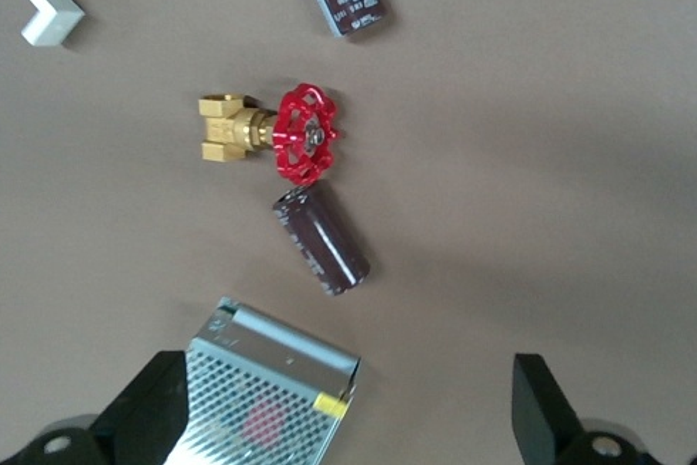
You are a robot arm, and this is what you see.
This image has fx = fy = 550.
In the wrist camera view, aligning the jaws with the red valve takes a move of 3.5 centimetres left and 7.4 centimetres up.
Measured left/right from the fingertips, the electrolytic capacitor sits 2.4 centimetres left.
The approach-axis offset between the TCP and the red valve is 11.3 centimetres.
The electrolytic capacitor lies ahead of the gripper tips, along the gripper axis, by 14.3 centimetres.
